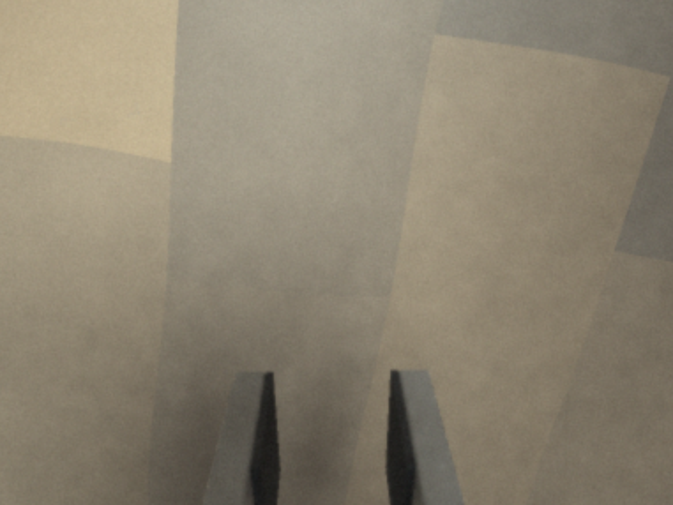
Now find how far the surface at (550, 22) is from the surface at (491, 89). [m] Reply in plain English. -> I get 0.019 m.
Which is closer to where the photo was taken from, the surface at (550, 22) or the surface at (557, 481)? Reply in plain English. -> The surface at (550, 22) is closer to the camera.
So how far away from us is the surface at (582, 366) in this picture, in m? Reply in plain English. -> Its depth is about 0.154 m.
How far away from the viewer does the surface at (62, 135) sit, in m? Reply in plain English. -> The surface at (62, 135) sits about 0.122 m away.
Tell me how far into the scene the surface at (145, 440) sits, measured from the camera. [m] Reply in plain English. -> About 0.147 m.
